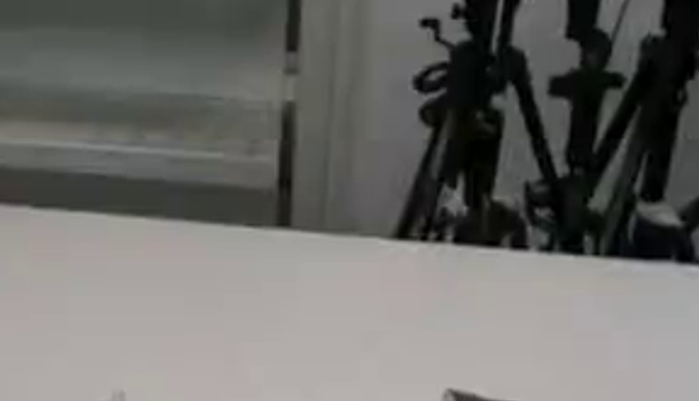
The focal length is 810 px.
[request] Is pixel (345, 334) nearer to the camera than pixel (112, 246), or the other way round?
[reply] pixel (345, 334)
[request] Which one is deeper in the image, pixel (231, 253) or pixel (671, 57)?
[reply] pixel (671, 57)
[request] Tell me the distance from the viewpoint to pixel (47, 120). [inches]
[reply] ~47.9 in
